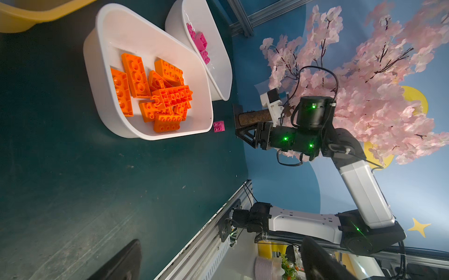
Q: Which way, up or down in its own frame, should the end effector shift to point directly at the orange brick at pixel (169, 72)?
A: up
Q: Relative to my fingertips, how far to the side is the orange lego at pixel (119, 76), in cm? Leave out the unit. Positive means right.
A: -15.3
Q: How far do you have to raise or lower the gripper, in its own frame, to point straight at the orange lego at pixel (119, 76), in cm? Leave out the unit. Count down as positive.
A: -8.0
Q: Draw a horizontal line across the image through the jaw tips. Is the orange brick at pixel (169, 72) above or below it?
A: Above.
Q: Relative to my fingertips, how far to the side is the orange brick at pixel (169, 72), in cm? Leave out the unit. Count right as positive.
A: -10.3
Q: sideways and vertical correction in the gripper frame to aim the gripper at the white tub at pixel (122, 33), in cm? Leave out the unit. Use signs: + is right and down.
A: (-14.4, -13.3)
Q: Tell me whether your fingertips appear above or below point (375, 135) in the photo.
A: Below.
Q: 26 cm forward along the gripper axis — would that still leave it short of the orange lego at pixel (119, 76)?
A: Nope.
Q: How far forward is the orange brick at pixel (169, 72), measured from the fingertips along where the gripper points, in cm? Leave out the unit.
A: 29.1
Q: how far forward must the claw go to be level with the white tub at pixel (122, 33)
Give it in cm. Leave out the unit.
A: 22.3
